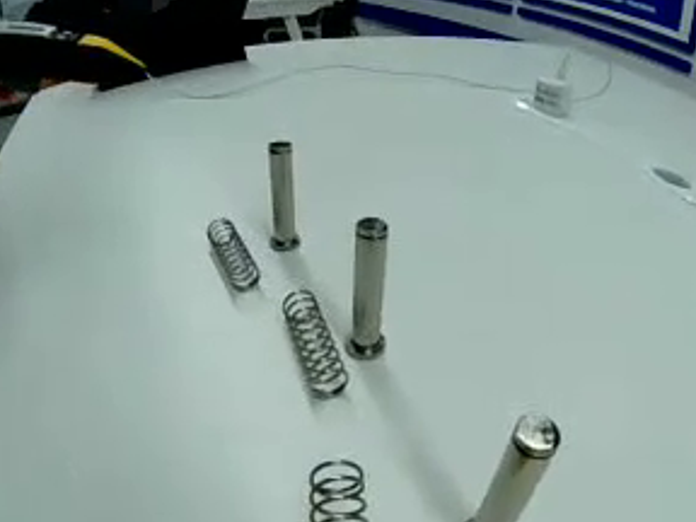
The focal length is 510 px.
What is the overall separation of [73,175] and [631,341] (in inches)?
16.36

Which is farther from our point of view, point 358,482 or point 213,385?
point 213,385

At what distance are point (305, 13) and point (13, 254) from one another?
214.9 cm

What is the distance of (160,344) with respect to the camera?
0.210 m

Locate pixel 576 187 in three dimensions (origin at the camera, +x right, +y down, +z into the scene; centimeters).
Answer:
(17.5, -6.2, 36.5)

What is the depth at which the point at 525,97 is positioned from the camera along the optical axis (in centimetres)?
59.2

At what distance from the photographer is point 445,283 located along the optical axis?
0.250m

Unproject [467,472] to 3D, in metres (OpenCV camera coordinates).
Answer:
(0.041, 0.071, 0.160)

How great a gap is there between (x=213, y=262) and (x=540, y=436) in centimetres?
20.0

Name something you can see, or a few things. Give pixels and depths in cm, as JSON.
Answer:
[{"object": "leaning pin", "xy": [508, 489], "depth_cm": 11.2}]

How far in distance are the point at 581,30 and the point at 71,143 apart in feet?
8.672

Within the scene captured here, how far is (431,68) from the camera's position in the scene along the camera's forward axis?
0.693 meters

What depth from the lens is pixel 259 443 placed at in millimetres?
168

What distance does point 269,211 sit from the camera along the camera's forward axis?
1.024ft

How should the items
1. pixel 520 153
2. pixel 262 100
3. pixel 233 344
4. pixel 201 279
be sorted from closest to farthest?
pixel 233 344, pixel 201 279, pixel 520 153, pixel 262 100

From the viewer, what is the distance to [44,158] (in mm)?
423

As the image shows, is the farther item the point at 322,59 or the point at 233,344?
the point at 322,59

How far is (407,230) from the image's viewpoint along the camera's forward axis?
0.965ft
